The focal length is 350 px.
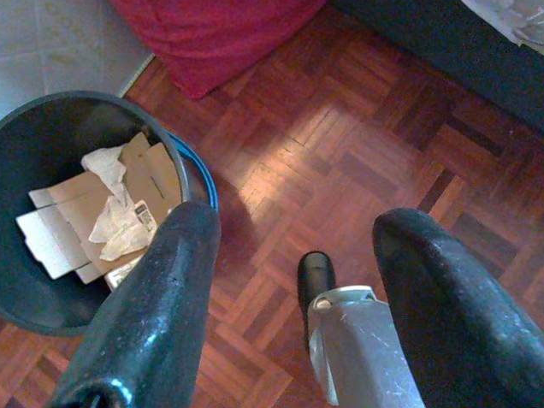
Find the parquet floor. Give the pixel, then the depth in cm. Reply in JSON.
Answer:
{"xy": [357, 136], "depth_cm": 67.2}

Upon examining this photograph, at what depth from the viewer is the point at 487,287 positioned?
2.45 inches

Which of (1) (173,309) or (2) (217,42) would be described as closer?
(1) (173,309)

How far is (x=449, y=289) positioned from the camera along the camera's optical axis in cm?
6.4

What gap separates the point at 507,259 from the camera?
0.637 meters

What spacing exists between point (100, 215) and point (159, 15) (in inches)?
11.63

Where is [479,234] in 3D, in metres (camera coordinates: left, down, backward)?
(-0.392, 0.058, -0.644)

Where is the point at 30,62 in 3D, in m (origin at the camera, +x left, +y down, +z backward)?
(0.359, -0.209, -0.502)

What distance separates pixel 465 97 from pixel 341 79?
248mm

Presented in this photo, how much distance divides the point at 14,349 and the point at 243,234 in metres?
0.502

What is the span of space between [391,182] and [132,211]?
1.522ft

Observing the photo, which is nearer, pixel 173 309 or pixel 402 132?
pixel 173 309

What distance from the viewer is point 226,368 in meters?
0.641

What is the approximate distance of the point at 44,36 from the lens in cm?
49.3

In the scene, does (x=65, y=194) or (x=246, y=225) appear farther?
(x=246, y=225)

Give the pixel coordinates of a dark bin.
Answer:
(50, 144)

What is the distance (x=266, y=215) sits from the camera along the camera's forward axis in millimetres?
666

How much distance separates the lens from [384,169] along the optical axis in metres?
0.662

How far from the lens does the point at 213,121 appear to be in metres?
0.691
